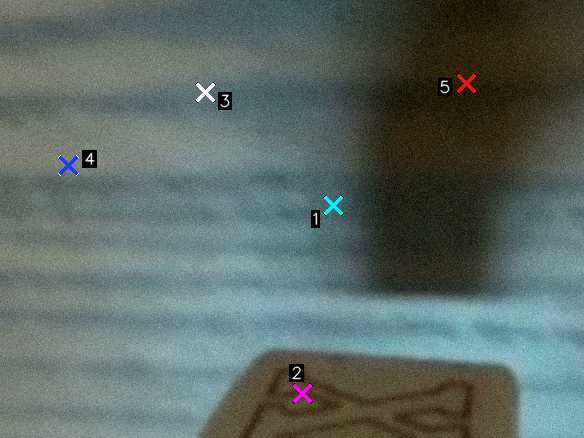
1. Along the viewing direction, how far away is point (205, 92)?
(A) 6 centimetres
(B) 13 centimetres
B
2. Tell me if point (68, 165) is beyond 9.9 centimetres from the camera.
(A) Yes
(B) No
A
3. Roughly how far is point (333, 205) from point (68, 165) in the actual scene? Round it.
4 centimetres
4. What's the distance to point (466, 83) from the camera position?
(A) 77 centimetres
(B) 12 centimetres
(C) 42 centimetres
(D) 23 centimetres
B
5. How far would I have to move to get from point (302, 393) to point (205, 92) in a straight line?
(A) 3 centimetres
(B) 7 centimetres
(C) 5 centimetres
C
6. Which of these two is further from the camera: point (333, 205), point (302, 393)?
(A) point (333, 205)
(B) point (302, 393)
A
